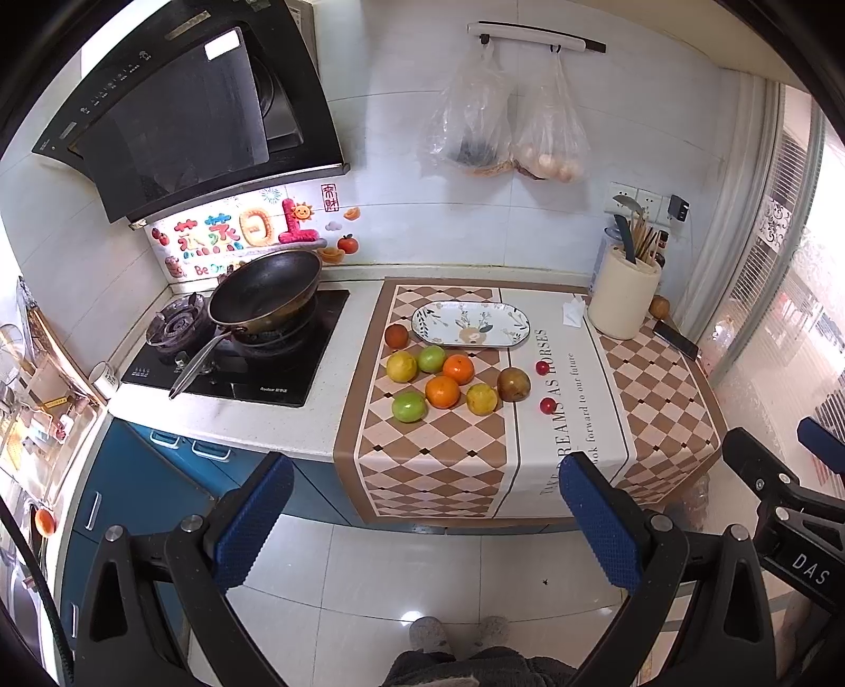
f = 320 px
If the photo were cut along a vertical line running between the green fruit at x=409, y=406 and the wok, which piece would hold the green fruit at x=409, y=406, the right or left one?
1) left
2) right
2
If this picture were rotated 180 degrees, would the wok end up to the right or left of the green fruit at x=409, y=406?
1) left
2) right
2
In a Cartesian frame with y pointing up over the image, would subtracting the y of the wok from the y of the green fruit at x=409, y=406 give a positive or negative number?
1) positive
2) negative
2
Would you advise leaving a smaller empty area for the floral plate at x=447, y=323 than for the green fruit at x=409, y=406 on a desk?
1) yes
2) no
2
